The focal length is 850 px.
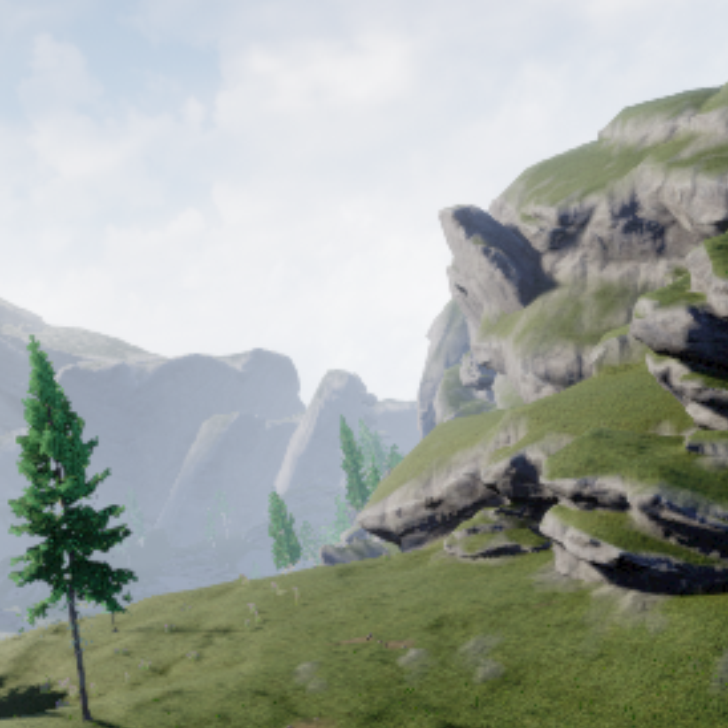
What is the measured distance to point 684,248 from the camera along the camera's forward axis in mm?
68910

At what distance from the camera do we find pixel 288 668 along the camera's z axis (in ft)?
125

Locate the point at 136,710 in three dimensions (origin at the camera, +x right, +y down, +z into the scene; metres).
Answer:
(-9.40, 14.19, 34.05)

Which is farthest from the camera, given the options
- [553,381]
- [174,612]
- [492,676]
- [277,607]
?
[553,381]

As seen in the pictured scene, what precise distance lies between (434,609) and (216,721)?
13.2 meters

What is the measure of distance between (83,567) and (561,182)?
2449 inches

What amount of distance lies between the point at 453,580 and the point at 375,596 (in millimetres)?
4255

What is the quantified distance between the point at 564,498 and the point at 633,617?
7.83 meters

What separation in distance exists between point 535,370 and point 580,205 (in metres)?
15.6

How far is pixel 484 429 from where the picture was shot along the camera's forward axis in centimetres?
6078

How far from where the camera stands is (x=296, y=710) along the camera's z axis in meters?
34.1

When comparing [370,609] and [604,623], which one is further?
[370,609]

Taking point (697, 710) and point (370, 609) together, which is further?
point (370, 609)

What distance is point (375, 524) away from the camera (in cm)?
6458

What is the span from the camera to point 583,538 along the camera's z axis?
41087 mm

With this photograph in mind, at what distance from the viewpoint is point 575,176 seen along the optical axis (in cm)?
8084

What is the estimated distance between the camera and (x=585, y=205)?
74850mm

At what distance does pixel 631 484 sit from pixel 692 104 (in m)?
46.3

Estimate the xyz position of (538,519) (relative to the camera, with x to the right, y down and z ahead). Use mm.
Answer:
(10314, 9526, 53355)

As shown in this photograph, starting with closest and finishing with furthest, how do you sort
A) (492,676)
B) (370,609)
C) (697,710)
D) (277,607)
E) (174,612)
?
(697,710) → (492,676) → (370,609) → (277,607) → (174,612)

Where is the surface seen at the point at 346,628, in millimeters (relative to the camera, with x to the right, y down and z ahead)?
(-1054, 13083, 42202)

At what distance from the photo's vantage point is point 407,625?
4119 centimetres
